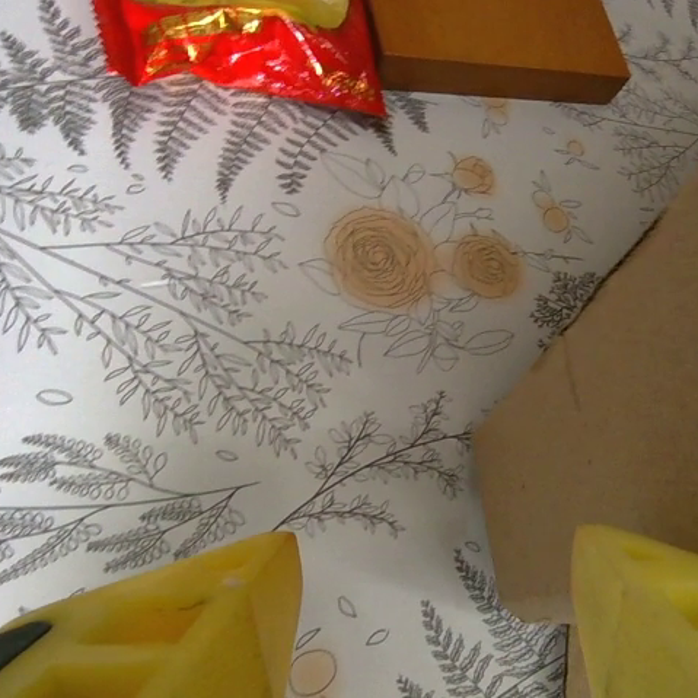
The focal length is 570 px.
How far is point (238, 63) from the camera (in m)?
0.19
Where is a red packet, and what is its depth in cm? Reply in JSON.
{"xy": [232, 50], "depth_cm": 18.6}
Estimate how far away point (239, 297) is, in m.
0.18
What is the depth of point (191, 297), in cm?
17.2
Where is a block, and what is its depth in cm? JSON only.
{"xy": [494, 42], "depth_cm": 23.0}
